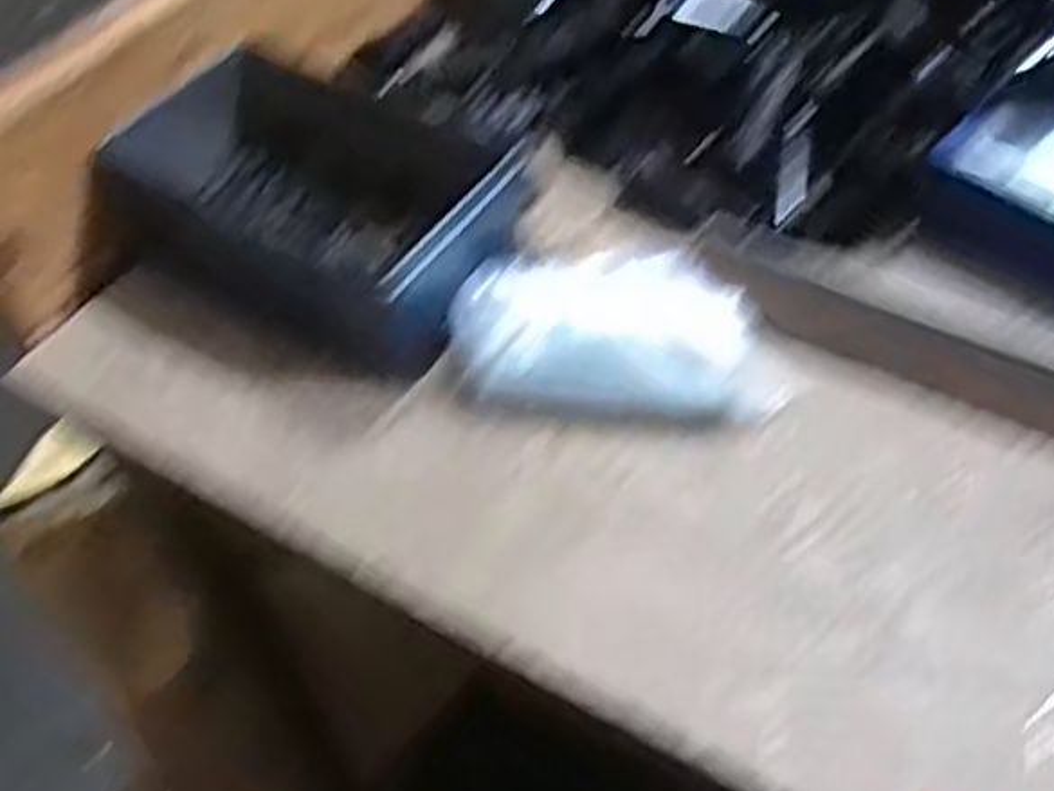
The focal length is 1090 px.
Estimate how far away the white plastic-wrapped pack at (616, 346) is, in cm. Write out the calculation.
Endpoints: (454, 375), (783, 377)
Physical span ≈ 13.1 cm
Span in the image = √((783 − 454)² + (377 − 375)²) = 329 px
Distance from the camera = focal length × physical span / span in the image = 1090 × 13.1 / 329 = 43.4 cm
